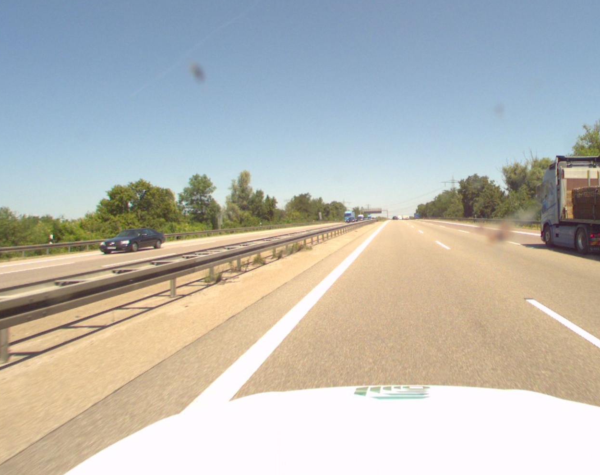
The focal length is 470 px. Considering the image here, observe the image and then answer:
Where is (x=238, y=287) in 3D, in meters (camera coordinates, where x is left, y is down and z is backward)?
(1.23, 1.03, -10.52)

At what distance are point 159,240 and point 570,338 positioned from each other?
31.2 meters

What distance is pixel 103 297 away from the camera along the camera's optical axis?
23.2ft

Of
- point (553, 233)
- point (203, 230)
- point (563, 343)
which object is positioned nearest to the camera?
point (563, 343)

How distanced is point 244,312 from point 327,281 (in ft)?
11.1

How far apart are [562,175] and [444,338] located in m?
15.2

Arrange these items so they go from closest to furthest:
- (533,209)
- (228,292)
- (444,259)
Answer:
(228,292), (444,259), (533,209)

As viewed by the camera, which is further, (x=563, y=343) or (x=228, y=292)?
(x=228, y=292)

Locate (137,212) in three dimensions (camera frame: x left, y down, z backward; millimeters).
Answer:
(16902, -2780, -54553)

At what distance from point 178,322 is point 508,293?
5.62 metres

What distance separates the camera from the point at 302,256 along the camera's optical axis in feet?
57.7

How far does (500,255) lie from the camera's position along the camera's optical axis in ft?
50.9

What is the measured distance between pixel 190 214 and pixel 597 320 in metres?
74.2

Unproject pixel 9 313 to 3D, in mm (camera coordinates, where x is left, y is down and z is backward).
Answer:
(2965, 768, -5628)

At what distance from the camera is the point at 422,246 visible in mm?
21069

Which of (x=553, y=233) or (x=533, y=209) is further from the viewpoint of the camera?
(x=533, y=209)

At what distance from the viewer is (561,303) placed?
7015 millimetres

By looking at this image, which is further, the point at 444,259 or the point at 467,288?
the point at 444,259

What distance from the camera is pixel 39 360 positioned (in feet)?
19.1

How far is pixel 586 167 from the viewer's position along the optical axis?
53.5ft

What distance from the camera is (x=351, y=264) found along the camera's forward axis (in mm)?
14387

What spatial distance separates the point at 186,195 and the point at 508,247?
6428cm

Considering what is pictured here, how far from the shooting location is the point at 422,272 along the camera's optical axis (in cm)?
1177
